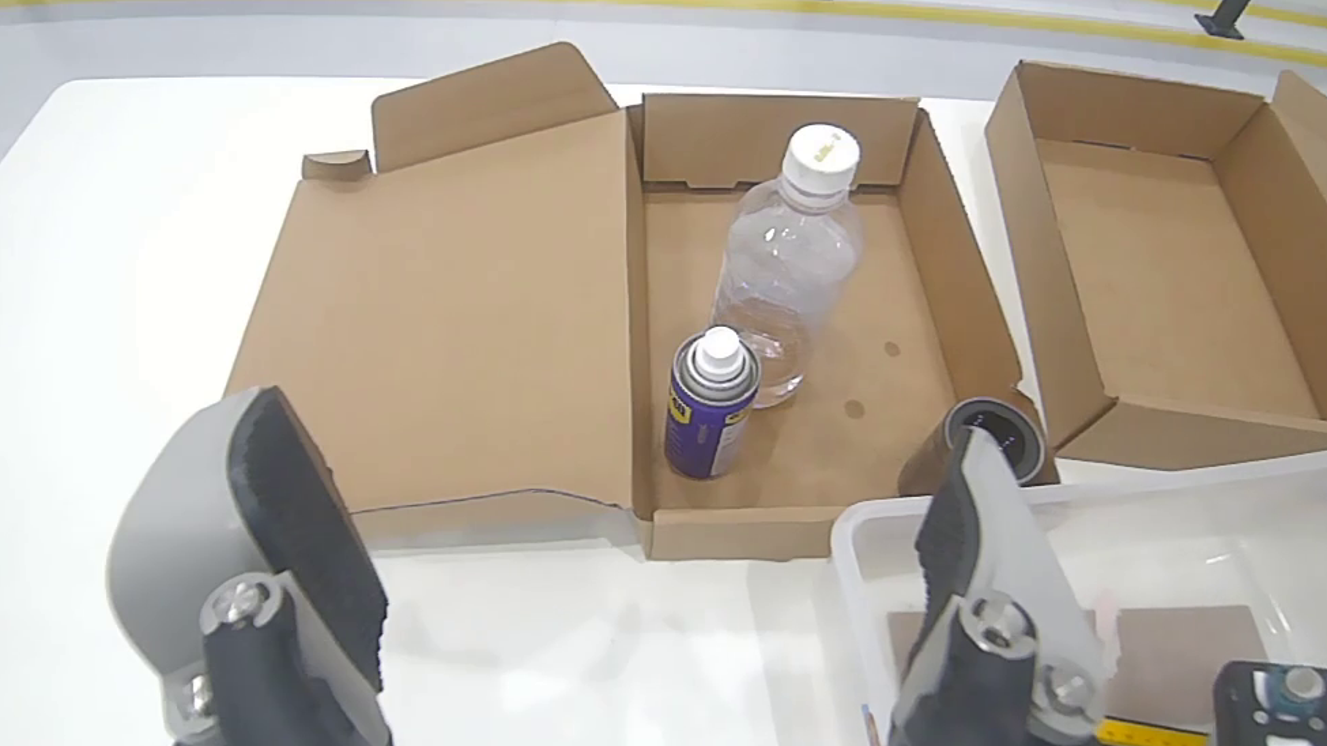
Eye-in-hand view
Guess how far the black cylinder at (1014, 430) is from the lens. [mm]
It's 336 millimetres away.
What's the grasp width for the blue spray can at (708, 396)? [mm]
Roughly 41 millimetres.
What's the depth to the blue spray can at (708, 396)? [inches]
It's about 12.4 inches away.
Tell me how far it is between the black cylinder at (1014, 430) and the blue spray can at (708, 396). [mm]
Close to 165 millimetres.
